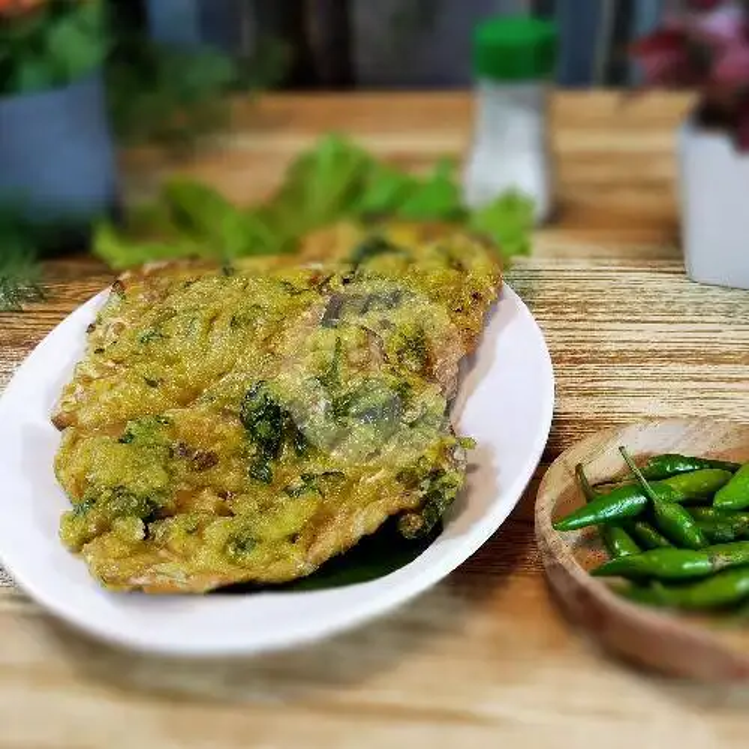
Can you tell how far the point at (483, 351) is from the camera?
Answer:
Roughly 0.552 m.
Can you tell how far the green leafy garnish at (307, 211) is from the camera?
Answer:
Roughly 0.645 m.
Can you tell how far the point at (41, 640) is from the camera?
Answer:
Roughly 0.478 m.
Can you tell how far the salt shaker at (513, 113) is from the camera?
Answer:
Roughly 0.706 m.
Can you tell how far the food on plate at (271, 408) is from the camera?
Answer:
Roughly 0.504 m.
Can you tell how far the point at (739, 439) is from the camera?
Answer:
Roughly 0.525 m.
